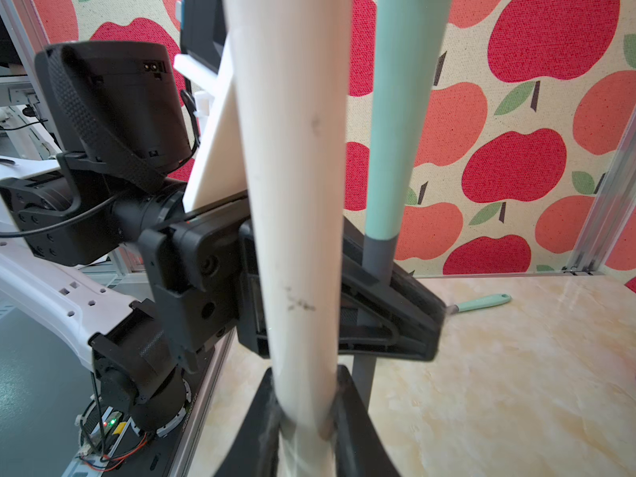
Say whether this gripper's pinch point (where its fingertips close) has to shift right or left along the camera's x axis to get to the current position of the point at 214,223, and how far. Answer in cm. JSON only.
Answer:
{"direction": "left", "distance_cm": 3.5}

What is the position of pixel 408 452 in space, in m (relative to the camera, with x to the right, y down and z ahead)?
(0.100, 0.223, 0.312)

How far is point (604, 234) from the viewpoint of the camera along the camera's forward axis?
22.31 inches

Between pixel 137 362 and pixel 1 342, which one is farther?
pixel 1 342

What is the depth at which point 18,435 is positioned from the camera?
325mm

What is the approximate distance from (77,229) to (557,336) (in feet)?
1.966

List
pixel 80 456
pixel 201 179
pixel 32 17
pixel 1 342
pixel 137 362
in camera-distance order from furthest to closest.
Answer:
pixel 1 342
pixel 32 17
pixel 80 456
pixel 137 362
pixel 201 179

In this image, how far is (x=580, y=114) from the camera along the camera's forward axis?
1.584ft

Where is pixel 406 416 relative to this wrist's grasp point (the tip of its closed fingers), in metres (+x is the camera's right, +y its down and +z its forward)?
(0.113, 0.157, 0.247)

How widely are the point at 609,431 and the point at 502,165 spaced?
38.6 centimetres

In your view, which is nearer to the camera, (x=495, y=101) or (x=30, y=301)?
(x=30, y=301)

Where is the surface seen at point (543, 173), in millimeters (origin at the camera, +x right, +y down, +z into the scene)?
(429, -117, 530)

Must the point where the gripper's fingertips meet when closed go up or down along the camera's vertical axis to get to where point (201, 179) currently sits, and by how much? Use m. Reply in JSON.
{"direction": "up", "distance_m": 0.069}

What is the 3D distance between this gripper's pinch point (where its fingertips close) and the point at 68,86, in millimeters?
141

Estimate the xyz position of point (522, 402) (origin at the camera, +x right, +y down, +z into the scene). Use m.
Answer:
(0.254, 0.192, 0.356)

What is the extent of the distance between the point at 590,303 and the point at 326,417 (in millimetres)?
633

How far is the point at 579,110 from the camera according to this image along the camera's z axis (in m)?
0.480

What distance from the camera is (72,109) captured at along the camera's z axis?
10.3cm

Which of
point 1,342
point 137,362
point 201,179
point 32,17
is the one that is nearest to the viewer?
point 201,179

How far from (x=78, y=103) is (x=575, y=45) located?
0.646 m

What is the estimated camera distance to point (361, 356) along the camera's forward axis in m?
0.111

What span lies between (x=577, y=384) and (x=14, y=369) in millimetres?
821

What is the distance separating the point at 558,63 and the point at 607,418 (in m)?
0.475

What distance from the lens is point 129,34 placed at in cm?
41.7

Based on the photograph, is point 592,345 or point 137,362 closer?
point 137,362

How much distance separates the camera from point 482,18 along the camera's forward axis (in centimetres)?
41.2

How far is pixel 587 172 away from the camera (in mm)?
533
